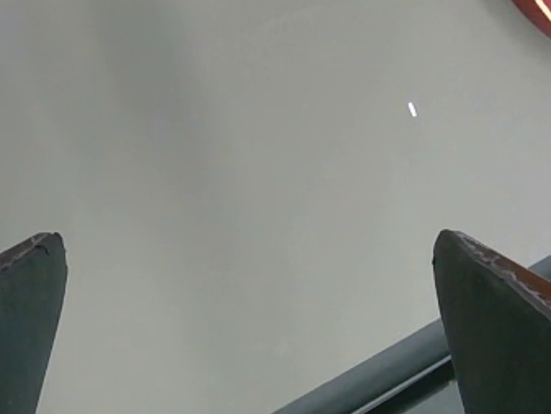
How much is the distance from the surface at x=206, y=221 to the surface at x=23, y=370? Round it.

0.18 m

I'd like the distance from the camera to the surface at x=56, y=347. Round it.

0.28 m

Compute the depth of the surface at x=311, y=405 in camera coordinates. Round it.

0.35 m

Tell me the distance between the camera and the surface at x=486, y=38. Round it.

0.34 m

